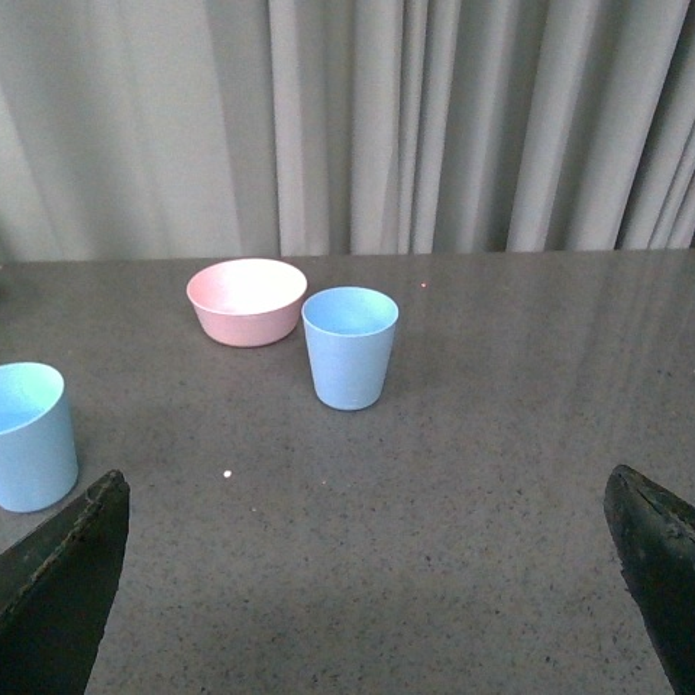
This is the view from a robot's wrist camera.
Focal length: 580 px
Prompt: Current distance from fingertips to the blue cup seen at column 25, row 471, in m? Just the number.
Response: 0.337

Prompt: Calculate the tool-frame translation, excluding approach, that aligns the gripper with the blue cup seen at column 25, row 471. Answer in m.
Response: left 0.197, down 0.181

